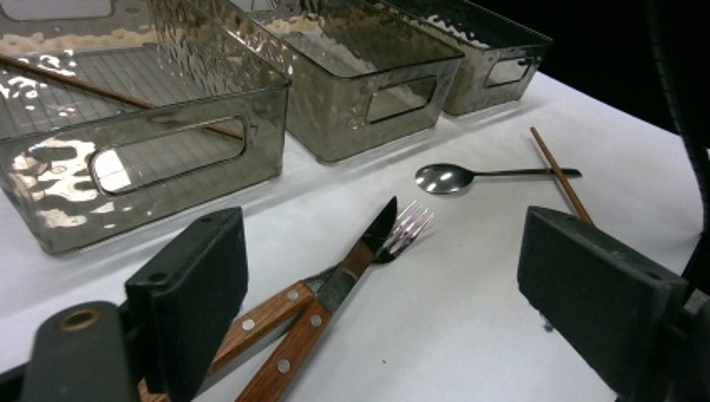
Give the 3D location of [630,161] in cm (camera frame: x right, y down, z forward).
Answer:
(31.1, -4.3, 40.3)

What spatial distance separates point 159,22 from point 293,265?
305 millimetres

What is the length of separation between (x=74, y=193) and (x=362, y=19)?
1.164 feet

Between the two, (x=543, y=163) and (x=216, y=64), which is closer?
(x=216, y=64)

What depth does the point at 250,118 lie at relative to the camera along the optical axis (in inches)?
8.69

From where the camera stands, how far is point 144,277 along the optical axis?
0.063m

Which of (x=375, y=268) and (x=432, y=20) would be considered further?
(x=432, y=20)

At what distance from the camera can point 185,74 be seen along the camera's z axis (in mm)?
356

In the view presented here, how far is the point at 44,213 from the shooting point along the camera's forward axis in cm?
17.5

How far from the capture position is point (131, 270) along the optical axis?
197 millimetres

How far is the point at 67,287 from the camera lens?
184 millimetres

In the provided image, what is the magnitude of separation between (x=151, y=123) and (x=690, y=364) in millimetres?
210

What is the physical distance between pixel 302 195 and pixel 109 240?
122 mm

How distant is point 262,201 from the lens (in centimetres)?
25.3

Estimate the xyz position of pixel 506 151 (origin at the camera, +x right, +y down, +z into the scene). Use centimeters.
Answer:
(15.6, -5.0, 36.9)

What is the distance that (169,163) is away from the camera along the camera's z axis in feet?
0.863

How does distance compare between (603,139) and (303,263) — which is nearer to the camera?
(303,263)
